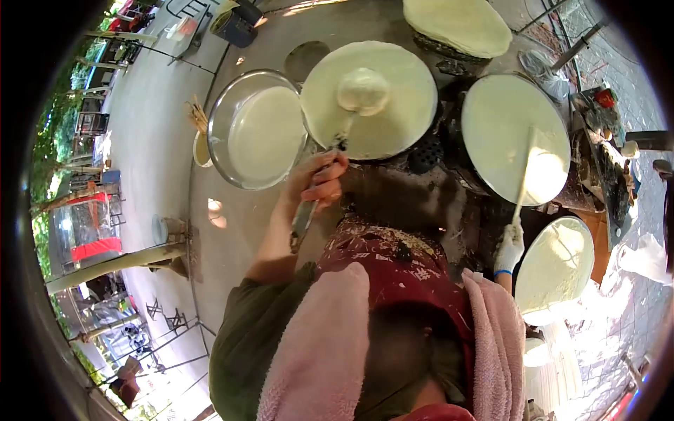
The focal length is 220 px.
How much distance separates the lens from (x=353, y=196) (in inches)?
52.40

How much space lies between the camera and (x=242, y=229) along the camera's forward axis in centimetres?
164.4

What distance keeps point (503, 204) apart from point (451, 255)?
67.2 centimetres

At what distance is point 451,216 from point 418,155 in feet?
2.361

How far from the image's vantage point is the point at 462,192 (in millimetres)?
1201

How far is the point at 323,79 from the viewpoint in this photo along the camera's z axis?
1.711ft

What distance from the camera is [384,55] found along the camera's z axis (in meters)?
0.468

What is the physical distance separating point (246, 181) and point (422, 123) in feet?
2.378

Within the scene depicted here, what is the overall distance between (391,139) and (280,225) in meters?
0.372

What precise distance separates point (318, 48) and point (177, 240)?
86.53 inches

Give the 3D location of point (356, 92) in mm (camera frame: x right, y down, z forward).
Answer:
(9, -231, 328)

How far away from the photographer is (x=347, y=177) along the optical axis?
133.1 cm

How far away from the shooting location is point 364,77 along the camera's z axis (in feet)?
1.044

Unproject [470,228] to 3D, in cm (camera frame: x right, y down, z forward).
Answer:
(74.2, 2.5, 120.6)

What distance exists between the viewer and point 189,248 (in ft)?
5.929

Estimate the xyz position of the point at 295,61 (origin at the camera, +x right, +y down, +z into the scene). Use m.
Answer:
(-0.311, -0.890, 0.906)

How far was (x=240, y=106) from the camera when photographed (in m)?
0.824
